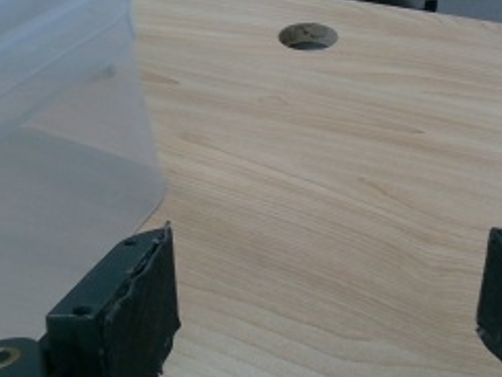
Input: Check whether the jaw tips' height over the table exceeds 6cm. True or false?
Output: True
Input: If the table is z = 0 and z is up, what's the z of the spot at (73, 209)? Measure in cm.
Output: About 3.9cm
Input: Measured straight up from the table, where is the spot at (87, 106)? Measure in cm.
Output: About 7.5cm
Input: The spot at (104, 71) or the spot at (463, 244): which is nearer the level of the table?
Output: The spot at (463, 244)
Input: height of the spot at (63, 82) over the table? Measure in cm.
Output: About 9.0cm
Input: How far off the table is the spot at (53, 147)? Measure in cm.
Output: About 7.1cm
